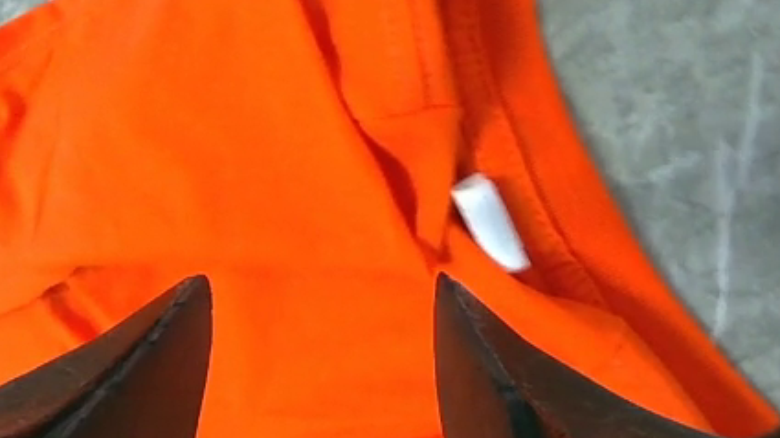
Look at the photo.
<question>Work out how far the gripper fingertips are from the small white tag located at [490, 222]. A rough figure will do.</question>
<answer>~0.06m</answer>
<question>Quick one: lateral offset from the jaws to the orange shirt located at [202, 191]? A rough figure will do.</question>
<answer>0.04m left</answer>
<question>If we only count the gripper's forward direction, how far is the orange shirt located at [202, 191] from the fingertips? A rough figure will do.</question>
<answer>~0.07m</answer>
